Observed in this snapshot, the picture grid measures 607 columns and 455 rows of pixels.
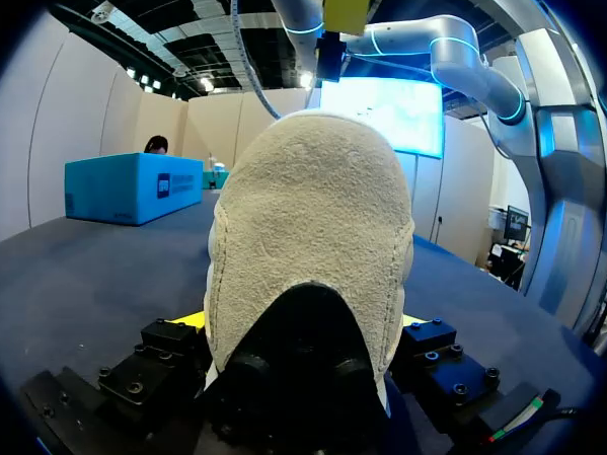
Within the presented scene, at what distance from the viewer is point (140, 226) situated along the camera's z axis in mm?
323

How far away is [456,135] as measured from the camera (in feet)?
6.098

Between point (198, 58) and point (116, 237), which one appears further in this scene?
point (198, 58)

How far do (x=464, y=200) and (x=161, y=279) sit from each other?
9.085 feet

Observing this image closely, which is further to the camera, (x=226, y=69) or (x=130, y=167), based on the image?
(x=226, y=69)

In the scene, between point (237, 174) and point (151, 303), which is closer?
point (237, 174)

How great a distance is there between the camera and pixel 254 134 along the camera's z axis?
7.320 ft

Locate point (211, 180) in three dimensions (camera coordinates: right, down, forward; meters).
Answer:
(-0.796, -0.405, 1.706)

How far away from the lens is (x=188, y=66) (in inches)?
128.41

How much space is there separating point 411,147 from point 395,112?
30.7 cm

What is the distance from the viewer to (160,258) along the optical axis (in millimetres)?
219

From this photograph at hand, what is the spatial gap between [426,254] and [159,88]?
5465 mm

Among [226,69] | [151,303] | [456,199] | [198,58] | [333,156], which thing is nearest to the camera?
[333,156]

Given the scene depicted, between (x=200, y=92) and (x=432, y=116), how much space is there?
509.9 cm

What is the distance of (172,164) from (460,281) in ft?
2.028

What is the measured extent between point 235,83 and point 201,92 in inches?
35.00

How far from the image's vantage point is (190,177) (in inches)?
21.62

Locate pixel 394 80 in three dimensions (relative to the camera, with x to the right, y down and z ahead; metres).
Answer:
(0.748, -1.196, 1.329)

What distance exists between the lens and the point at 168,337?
0.057 m

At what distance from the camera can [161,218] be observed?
39.6cm

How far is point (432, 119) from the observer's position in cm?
127.9

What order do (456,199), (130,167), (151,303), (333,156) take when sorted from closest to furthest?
(333,156) < (151,303) < (130,167) < (456,199)

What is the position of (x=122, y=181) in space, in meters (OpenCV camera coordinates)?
(-0.345, -0.088, 0.293)
